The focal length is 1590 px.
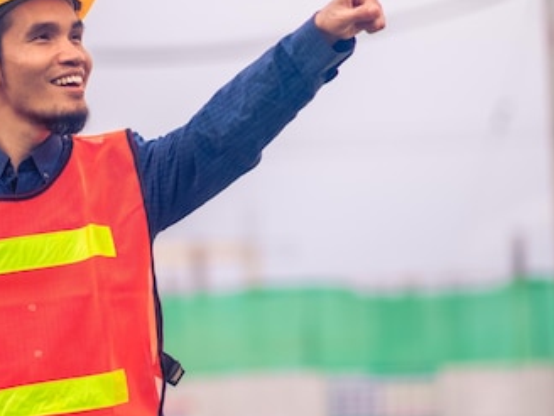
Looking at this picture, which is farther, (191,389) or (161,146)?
(191,389)

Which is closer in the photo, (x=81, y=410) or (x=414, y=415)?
(x=81, y=410)

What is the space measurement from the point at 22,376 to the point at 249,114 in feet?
2.20

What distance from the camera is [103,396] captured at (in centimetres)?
305

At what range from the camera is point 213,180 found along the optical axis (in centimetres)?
320

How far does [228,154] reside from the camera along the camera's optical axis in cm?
315

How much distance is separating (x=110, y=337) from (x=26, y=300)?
18 centimetres

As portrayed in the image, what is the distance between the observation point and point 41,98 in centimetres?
322

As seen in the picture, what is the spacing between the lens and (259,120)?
3.12 meters

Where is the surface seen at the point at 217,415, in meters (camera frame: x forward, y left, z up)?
(23.35, 0.88, -3.05)

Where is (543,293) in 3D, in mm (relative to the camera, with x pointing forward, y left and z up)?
(24385, -4075, -1307)

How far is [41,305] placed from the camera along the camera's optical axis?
3.07m

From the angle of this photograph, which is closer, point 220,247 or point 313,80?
point 313,80

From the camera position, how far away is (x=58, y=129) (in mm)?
3228

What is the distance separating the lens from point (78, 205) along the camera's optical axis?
10.4ft

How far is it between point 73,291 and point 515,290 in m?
21.6

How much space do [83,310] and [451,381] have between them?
21.2 m

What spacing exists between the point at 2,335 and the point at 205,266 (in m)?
60.7

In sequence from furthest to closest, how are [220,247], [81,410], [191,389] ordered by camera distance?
1. [220,247]
2. [191,389]
3. [81,410]

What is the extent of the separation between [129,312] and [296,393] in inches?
809

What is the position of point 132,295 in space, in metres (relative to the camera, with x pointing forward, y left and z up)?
(3.14, 0.29, -0.17)

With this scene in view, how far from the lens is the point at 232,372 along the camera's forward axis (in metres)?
23.6

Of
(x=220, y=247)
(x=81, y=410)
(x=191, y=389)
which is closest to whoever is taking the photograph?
(x=81, y=410)
